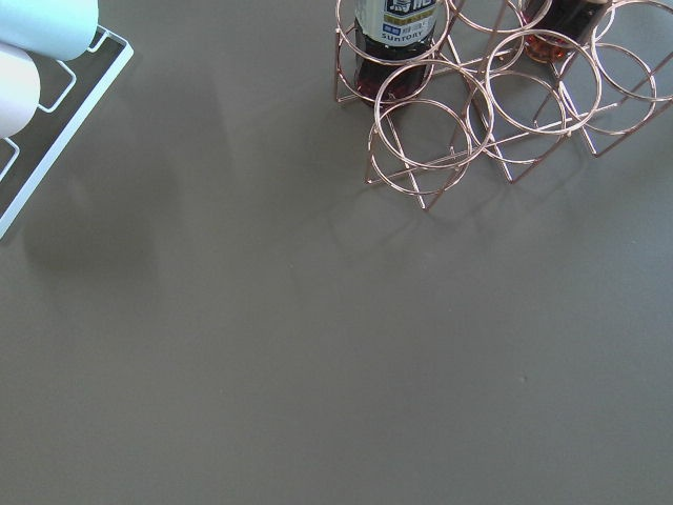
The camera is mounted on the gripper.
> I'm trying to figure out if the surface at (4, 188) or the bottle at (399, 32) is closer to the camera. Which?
The bottle at (399, 32).
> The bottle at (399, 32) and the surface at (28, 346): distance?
About 407 mm.
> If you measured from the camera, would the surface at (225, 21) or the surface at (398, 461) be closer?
The surface at (398, 461).
